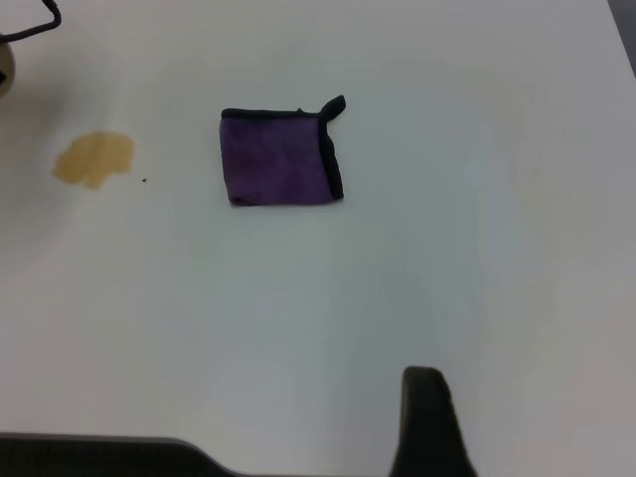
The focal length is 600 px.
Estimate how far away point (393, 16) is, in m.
0.73
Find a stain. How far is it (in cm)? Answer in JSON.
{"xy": [92, 160], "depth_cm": 60.5}
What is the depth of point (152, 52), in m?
0.69
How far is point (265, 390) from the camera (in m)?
0.48
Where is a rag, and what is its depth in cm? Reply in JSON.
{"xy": [281, 160], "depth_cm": 59.6}
